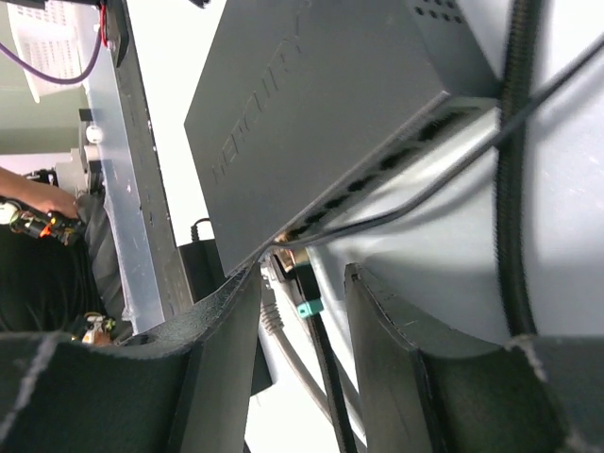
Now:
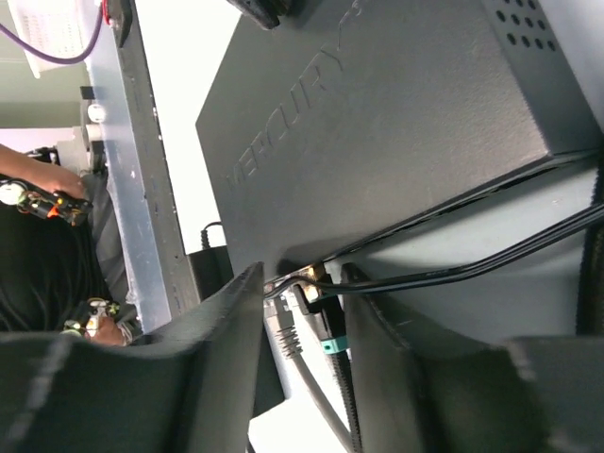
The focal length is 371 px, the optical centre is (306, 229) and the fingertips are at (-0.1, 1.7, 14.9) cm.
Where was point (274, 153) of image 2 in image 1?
[250, 136]
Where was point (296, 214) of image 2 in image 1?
[271, 189]
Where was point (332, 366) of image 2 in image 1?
[307, 328]
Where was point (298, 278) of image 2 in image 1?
[273, 245]
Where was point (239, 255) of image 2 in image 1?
[224, 239]
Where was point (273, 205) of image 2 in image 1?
[251, 184]
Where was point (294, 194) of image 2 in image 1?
[268, 171]
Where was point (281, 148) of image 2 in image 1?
[256, 131]
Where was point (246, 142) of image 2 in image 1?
[227, 131]
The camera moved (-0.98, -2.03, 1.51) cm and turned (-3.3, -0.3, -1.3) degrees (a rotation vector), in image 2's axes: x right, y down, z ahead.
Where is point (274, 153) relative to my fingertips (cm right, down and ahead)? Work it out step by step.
In image 1: (250, 136)
Lens distortion: small
With the camera's turn undone = (250, 136) rotated by (3.3, 0.3, 1.3) degrees = (253, 112)
Parallax in y = 112 − 153 = -41 px
Pixels from centre = 112 − 229 = -117 px
Depth = (focal length × move down − pixels from centre × move ahead) / parallax = (371 × (-2.03) − (-117) × 1.51) / (-41) = (-753.13 − (-176.67)) / (-41) = -576.46 / (-41) = 14.1 cm
Right of the camera = (x − centre x) × depth / focal length = (274 − 306) × 14.1 / 371 = -1.2 cm
Down from the camera = (y − centre y) × depth / focal length = (153 − 229) × 14.1 / 371 = -2.9 cm
From the fingertips = (right, down, depth) − fingertips = (-1.2, -2.9, 14.1) − (-0.1, 1.7, 14.9) = (-1.1, -4.6, -0.8) cm
Between the fingers? no
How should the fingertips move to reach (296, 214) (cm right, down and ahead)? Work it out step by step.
In image 1: (271, 189)
Lens distortion: small
With the camera's turn undone = (271, 189) rotated by (3.3, 0.3, 1.3) degrees = (274, 166)
Parallax in y = 166 − 214 = -48 px
Pixels from centre = 166 − 229 = -63 px
Depth = (focal length × move down − pixels from centre × move ahead) / parallax = (371 × (-2.03) − (-63) × 1.51) / (-48) = (-753.13 − (-95.13)) / (-48) = -658 / (-48) = 13.7 cm
Right of the camera = (x − centre x) × depth / focal length = (296 − 306) × 13.7 / 371 = -0.4 cm
Down from the camera = (y − centre y) × depth / focal length = (214 − 229) × 13.7 / 371 = -0.6 cm
From the fingertips = (right, down, depth) − fingertips = (-0.4, -0.6, 13.7) − (-0.1, 1.7, 14.9) = (-0.3, -2.3, -1.2) cm
Between the fingers? no
